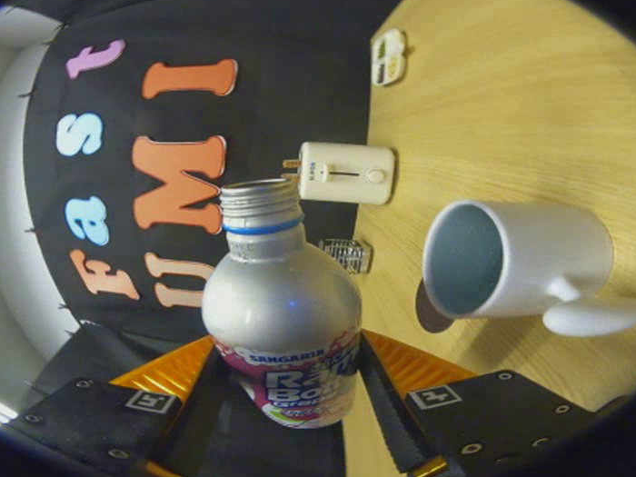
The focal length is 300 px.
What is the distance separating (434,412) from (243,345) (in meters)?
0.068

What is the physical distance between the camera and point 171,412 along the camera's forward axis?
6.4cm

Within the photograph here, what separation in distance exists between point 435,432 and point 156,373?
0.096 metres

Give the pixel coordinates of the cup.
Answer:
[516,261]

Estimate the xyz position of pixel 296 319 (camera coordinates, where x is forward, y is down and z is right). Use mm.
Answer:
(96, 31, -7)

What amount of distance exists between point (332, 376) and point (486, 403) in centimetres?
6.6

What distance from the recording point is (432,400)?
0.072 meters

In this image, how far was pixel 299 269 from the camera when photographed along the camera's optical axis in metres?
0.103

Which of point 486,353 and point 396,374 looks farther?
point 486,353

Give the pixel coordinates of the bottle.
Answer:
(282, 301)

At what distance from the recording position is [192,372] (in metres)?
0.094

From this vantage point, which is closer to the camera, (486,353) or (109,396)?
(109,396)

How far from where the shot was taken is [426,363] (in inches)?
4.03

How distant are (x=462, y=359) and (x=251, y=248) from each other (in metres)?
0.189

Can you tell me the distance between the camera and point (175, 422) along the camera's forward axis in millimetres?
63

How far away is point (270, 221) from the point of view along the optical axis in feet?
0.316

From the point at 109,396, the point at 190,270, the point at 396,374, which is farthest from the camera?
the point at 190,270

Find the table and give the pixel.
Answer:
(511, 101)

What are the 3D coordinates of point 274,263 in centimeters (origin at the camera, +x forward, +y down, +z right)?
(10.2, 1.0, -1.5)

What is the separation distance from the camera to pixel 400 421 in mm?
70
